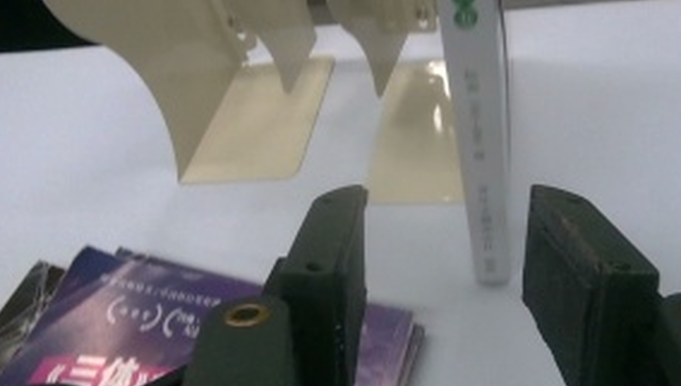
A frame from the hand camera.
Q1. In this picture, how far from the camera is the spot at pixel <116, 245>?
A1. That's 34.3 cm.

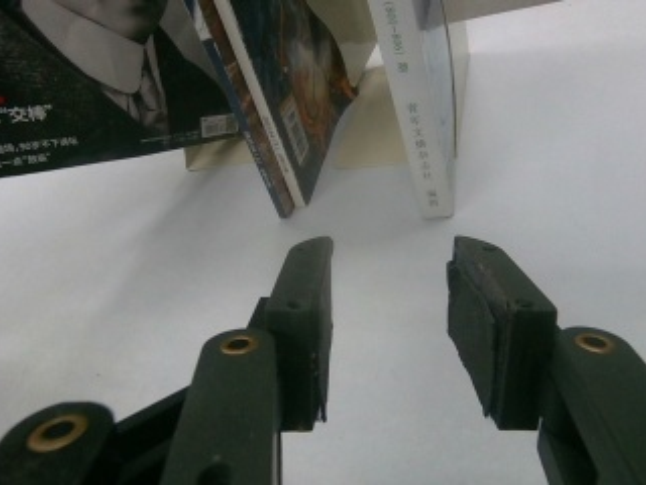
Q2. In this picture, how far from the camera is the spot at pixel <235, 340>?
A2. That's 7.1 cm.

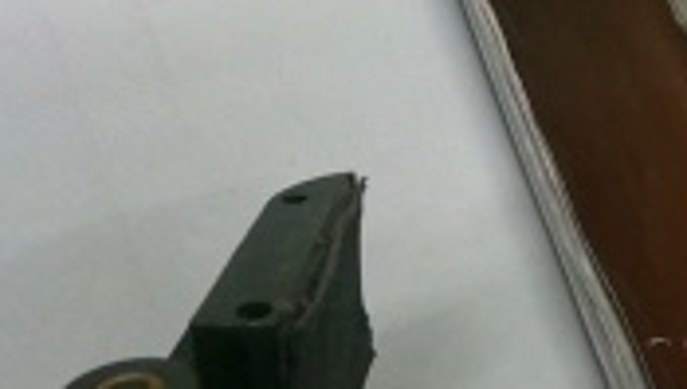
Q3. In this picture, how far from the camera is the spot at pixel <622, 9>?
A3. That's 17.7 cm.

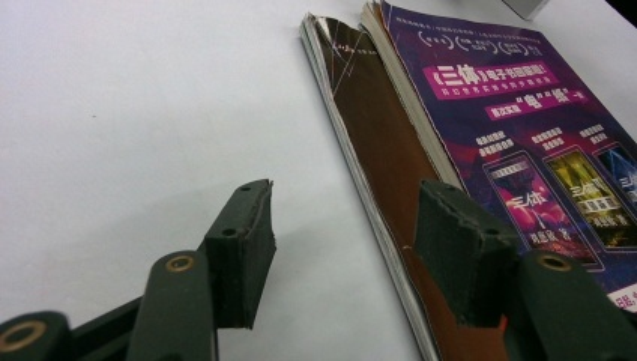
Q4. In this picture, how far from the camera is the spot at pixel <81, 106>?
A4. That's 13.6 cm.

